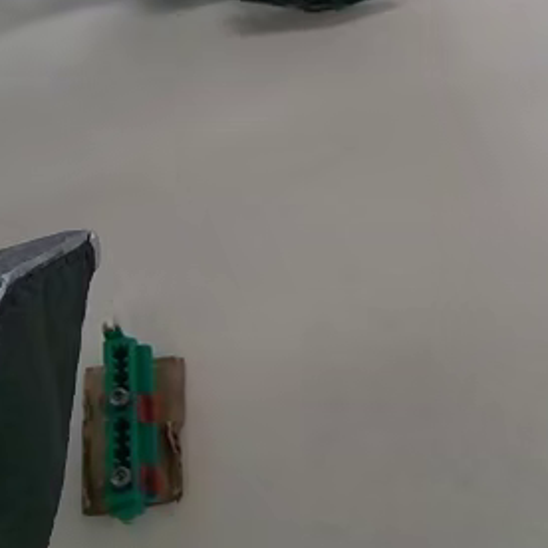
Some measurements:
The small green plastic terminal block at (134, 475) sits 189 millimeters from the camera.
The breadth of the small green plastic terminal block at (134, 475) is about 13 millimeters.
